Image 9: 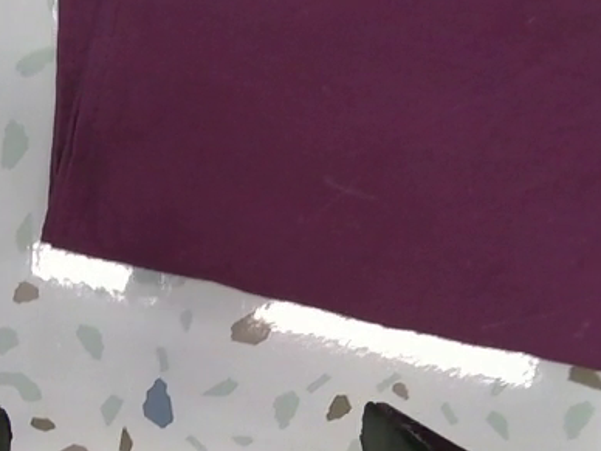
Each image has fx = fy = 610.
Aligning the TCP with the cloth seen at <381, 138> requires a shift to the right.
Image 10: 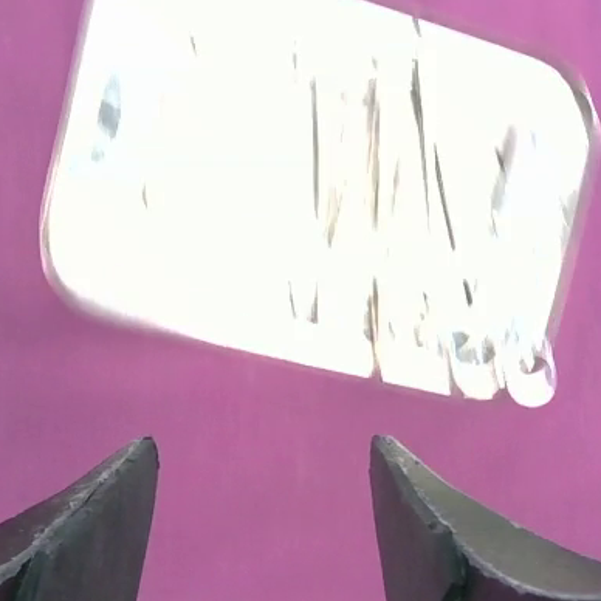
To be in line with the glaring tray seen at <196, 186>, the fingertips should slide 3.7 cm left.
